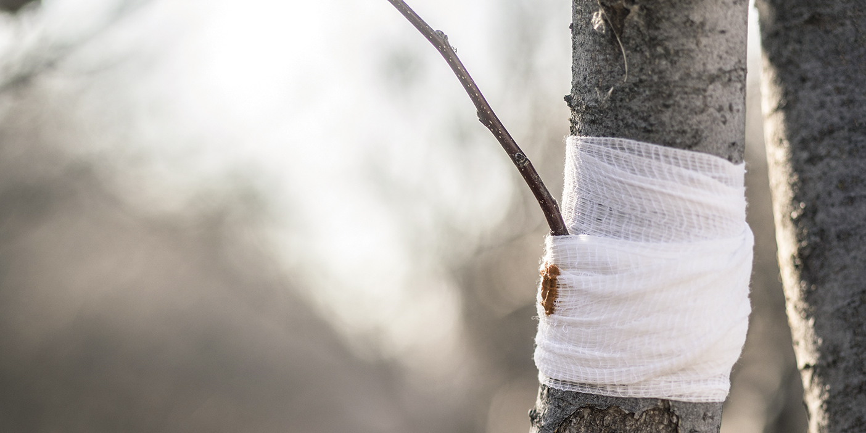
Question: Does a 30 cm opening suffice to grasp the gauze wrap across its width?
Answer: Yes.

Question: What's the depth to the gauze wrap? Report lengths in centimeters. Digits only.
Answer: 28.9

